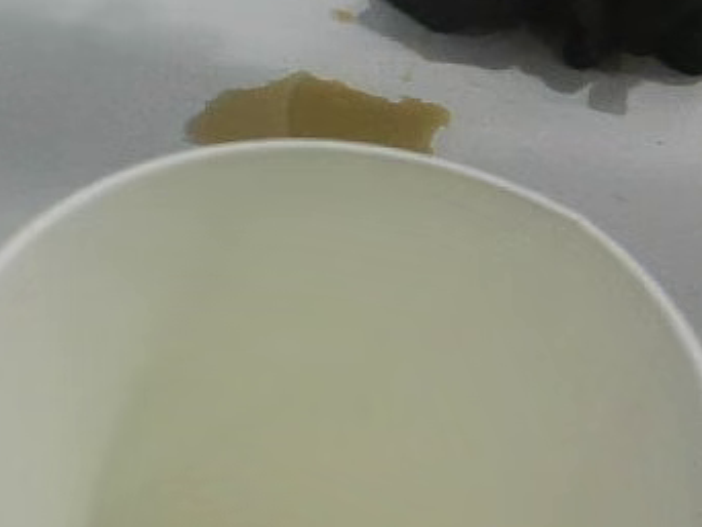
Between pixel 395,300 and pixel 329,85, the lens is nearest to pixel 395,300.
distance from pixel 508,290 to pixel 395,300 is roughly 1.4 centimeters
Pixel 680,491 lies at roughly 10.4 centimeters from the camera.
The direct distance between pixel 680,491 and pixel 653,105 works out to 19.5 centimeters.
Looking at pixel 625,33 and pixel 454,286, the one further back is pixel 625,33.
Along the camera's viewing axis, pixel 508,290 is 12.1 centimeters out.
